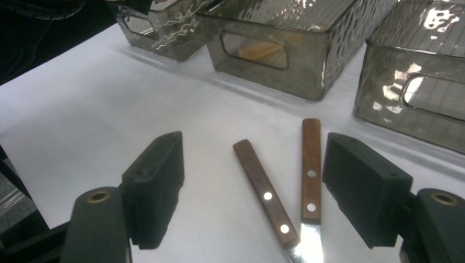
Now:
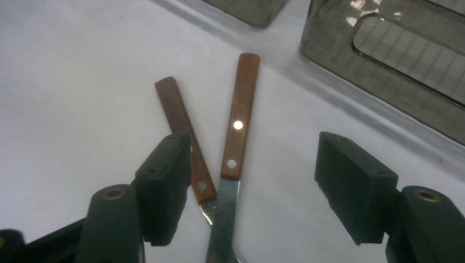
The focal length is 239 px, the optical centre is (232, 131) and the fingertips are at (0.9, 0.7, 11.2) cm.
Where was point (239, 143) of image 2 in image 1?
[315, 189]
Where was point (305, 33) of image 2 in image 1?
[358, 98]
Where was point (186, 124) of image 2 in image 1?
[263, 176]
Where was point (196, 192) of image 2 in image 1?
[280, 235]
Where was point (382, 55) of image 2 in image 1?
[435, 107]
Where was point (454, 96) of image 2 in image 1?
out of view
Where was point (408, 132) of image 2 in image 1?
out of view
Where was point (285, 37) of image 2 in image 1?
[339, 106]
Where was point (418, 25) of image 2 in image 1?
[463, 77]
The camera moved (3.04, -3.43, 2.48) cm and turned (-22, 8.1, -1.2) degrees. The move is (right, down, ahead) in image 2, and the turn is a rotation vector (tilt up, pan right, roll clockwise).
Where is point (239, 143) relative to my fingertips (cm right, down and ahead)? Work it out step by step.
Match in image 1: (315, 189)
Lens distortion: small
Corrected for the turn = (315, 189) rotated by (22, -8.1, 1.2) degrees = (277, 97)
Shift in y = 97 - 143 = -46 px
Pixels from centre = 97 - 131 = -34 px
Depth = (focal length × move down - pixels from centre × move ahead) / shift = (239 × (-3.43) - (-34) × 2.48) / (-46) = (-819.77 - (-84.32)) / (-46) = -735.45 / (-46) = 16.0 cm
Right of the camera = (x - centre x) × depth / focal length = (239 - 232) × 16.0 / 239 = 0.5 cm
Down from the camera = (y - centre y) × depth / focal length = (143 - 131) × 16.0 / 239 = 0.8 cm
From the fingertips = (right, down, depth) - fingertips = (0.5, 0.8, 16.0) - (0.9, 0.7, 11.2) = (-0.4, 0.1, 4.8) cm
Would closing now pinch that exact spot? no
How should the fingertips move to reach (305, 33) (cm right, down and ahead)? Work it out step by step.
Match in image 1: (358, 98)
Lens distortion: small
Corrected for the turn = (358, 98) rotated by (22, -8.1, 1.2) degrees = (332, 2)
Shift in y = 2 - 33 = -31 px
Pixels from centre = 2 - 131 = -129 px
Depth = (focal length × move down - pixels from centre × move ahead) / shift = (239 × (-3.43) - (-129) × 2.48) / (-31) = (-819.77 - (-319.92)) / (-31) = -499.85 / (-31) = 16.1 cm
Right of the camera = (x - centre x) × depth / focal length = (305 - 232) × 16.1 / 239 = 4.9 cm
Down from the camera = (y - centre y) × depth / focal length = (33 - 131) × 16.1 / 239 = -6.6 cm
From the fingertips = (right, down, depth) - fingertips = (4.9, -6.6, 16.1) - (0.9, 0.7, 11.2) = (4.0, -7.3, 4.9) cm
Would closing now pinch that exact spot? no
